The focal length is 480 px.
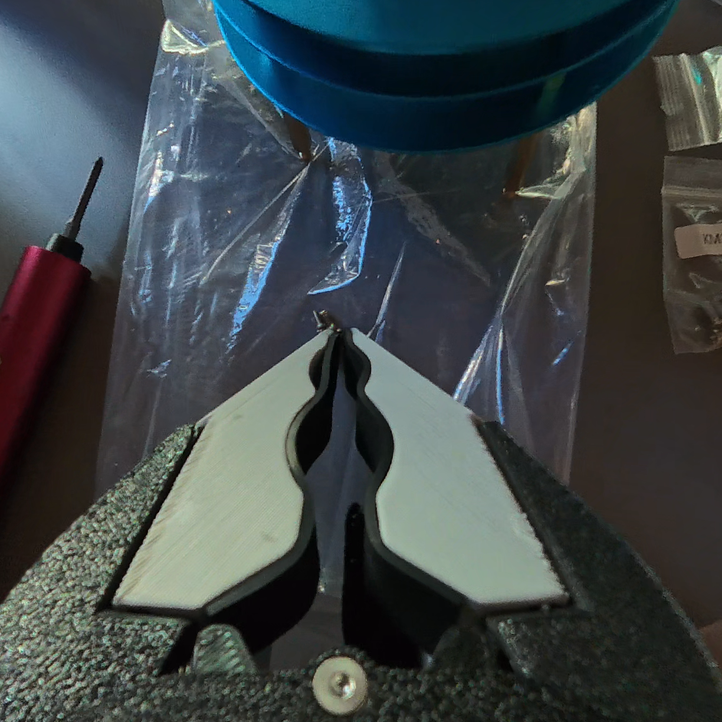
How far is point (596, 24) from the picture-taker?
0.093m

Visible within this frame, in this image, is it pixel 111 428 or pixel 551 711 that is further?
pixel 111 428

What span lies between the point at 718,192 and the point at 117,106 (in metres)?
0.210

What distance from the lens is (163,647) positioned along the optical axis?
2.22 inches

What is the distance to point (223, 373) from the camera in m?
0.155

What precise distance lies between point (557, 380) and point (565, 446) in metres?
0.020

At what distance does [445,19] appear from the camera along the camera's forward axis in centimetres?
8.9

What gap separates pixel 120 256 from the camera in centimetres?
16.9

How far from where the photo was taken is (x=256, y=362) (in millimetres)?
155

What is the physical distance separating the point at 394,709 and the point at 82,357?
15.6 cm

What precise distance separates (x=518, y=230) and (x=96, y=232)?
0.483 feet

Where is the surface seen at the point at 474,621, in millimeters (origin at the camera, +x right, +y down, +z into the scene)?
(15, 34, 61)

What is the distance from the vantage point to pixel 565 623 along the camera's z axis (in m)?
0.061

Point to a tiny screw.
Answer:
[323, 320]

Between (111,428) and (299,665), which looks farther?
(111,428)

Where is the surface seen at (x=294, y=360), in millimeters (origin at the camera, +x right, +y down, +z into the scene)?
(-17, 0, 115)

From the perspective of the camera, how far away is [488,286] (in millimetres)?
154
